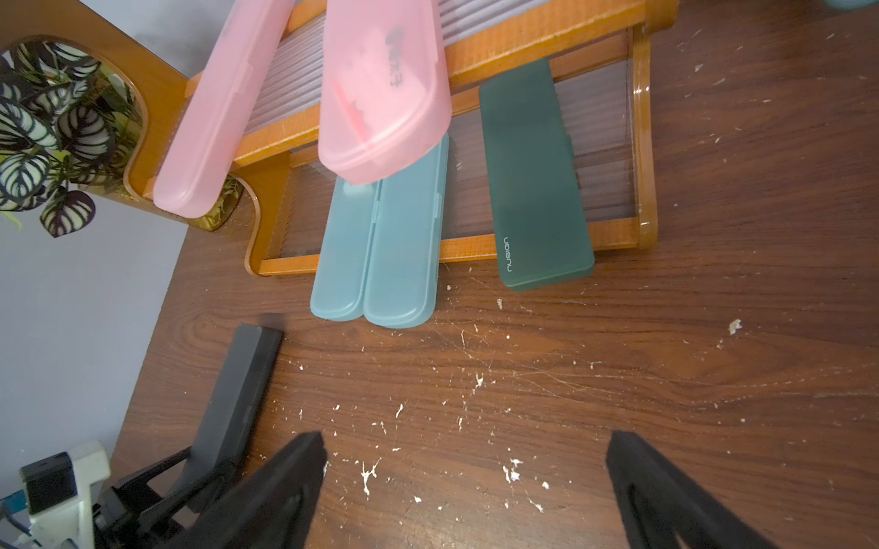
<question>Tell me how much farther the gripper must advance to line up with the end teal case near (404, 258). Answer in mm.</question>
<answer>211 millimetres.</answer>
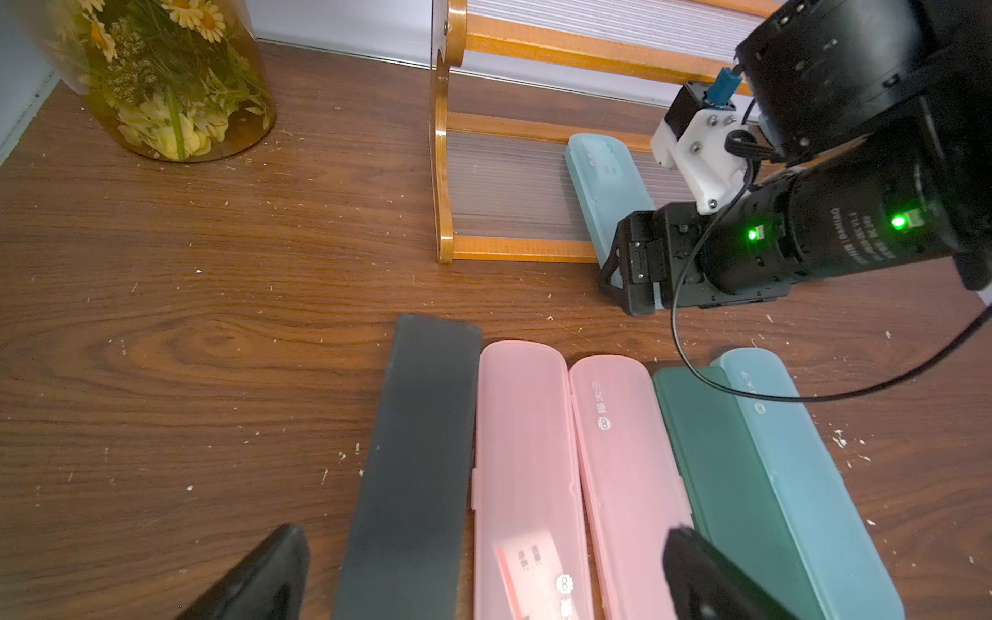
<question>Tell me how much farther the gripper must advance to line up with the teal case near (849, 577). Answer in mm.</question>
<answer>92 millimetres.</answer>
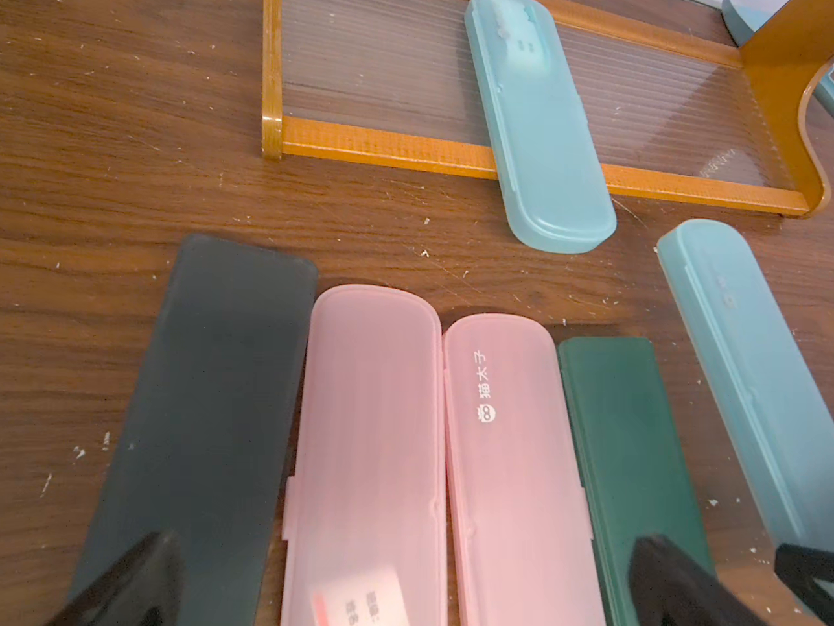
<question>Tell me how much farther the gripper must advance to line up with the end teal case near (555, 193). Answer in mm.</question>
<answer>222 millimetres.</answer>
